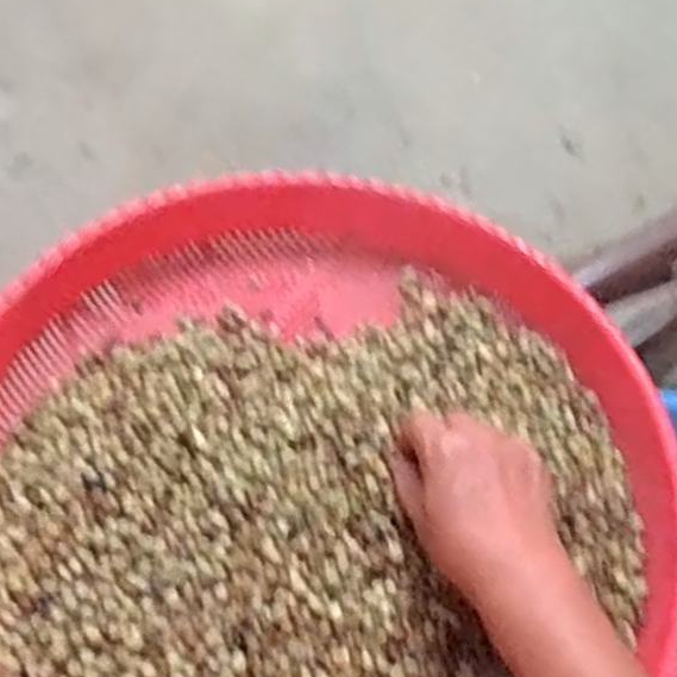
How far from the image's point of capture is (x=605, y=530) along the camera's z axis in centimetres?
53.4

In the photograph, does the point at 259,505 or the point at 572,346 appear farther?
the point at 572,346

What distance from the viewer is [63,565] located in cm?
51.0

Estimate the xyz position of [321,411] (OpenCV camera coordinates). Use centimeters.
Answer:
(-1.1, 5.1, 58.4)

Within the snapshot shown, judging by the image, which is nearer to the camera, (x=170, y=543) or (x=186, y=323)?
(x=170, y=543)

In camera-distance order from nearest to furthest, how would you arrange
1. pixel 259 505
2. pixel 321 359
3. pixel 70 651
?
pixel 70 651
pixel 259 505
pixel 321 359

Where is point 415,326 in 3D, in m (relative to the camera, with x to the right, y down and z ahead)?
(0.058, -0.008, 0.633)

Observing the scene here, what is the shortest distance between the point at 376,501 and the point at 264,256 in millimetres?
206

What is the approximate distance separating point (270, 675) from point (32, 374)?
250 millimetres

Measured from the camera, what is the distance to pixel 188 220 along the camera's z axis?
2.030 ft

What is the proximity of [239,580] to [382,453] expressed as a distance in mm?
123

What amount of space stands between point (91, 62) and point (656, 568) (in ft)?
3.96

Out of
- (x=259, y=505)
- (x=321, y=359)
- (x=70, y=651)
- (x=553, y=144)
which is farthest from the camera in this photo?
(x=553, y=144)

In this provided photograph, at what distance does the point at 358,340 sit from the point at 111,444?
7.41 inches

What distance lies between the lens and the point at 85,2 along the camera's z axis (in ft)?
4.69

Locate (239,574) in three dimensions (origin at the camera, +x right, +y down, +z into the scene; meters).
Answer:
(-0.060, 0.145, 0.520)

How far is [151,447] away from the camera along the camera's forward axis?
55.1 centimetres

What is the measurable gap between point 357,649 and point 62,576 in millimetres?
181

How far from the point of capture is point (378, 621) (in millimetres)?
512

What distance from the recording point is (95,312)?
0.60m

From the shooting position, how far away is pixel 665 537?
515mm

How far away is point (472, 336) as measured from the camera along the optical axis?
62.5cm

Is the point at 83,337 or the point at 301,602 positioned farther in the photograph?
the point at 83,337
